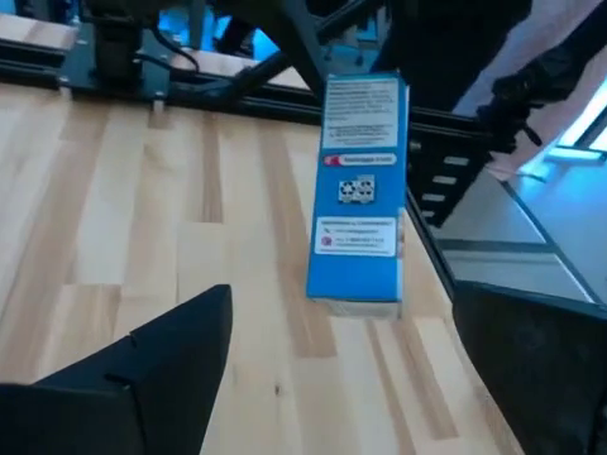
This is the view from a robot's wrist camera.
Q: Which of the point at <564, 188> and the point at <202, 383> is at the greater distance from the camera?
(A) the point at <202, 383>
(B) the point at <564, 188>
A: B
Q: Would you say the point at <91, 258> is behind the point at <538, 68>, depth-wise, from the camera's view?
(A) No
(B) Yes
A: A
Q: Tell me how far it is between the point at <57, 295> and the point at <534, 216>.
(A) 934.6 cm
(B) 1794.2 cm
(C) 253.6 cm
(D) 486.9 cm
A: C
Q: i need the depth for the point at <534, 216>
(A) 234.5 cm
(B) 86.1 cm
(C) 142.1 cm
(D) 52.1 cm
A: A
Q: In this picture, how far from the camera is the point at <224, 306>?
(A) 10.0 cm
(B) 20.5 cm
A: A
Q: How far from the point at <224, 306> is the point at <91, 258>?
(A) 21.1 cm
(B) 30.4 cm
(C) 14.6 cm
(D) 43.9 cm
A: B
